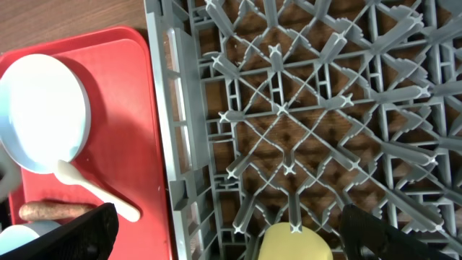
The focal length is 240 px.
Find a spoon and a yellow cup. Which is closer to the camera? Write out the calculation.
Spoon: pixel (94, 191), depth ≈ 34.8 cm
Yellow cup: pixel (296, 245), depth ≈ 22.8 cm
Comparison: 22.8 < 34.8
Closer: yellow cup
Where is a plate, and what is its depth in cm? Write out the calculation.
Pixel: (43, 119)
Edges: (45, 55), (45, 173)
Apparent size = 173 - 55 = 118 px
Real size ≈ 18.4 cm
Depth = focal length × real size / apparent size = 240 × 18.4 / 118 = 37.4 cm
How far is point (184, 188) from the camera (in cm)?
24.4
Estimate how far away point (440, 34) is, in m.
0.222
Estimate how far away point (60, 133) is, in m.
0.371
